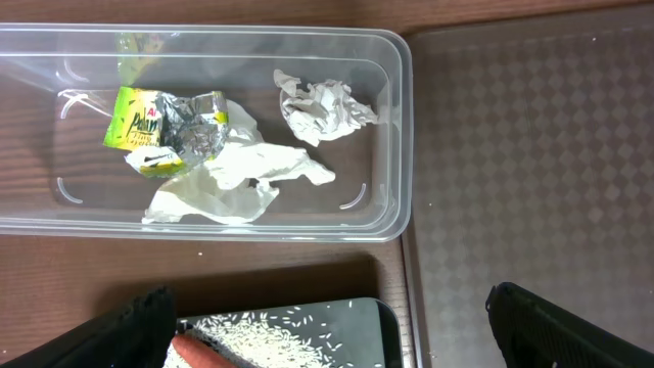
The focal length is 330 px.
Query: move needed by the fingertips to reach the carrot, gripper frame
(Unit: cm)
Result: Left by 12.1 centimetres, down by 17.6 centimetres, forward by 12.0 centimetres.
